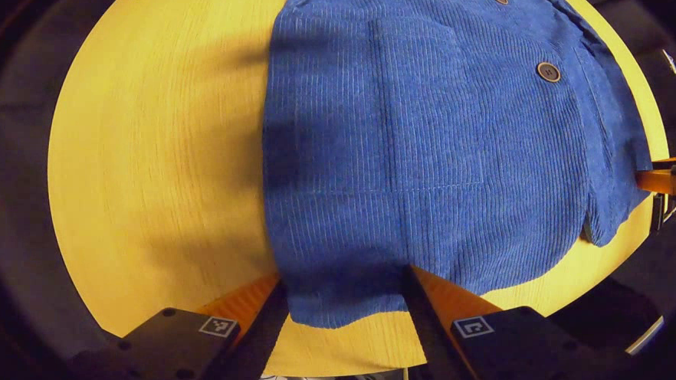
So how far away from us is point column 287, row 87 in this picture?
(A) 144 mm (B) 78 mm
(A)
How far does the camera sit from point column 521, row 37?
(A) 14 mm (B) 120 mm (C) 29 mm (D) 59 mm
(B)
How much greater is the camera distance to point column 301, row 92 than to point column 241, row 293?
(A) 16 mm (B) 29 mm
(B)
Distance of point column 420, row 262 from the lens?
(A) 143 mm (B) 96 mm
(A)
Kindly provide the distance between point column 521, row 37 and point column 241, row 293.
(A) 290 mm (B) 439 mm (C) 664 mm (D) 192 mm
(A)
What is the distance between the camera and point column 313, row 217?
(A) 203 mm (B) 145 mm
(B)
